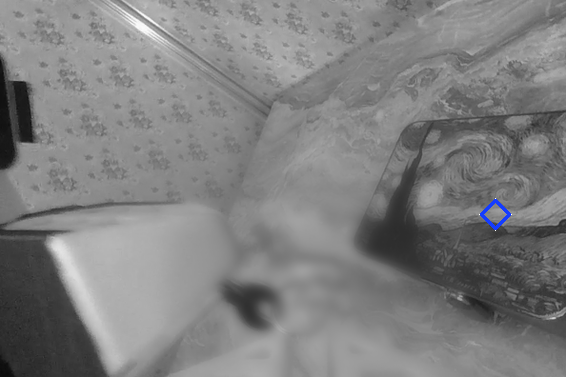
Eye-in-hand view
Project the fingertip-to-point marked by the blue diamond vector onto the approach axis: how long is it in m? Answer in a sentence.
Along where the gripper points, the separation between its tips and the point marked by the blue diamond is 0.14 m.
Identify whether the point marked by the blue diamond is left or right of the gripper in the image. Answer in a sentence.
To reach the point marked by the blue diamond, the hand has to go right.
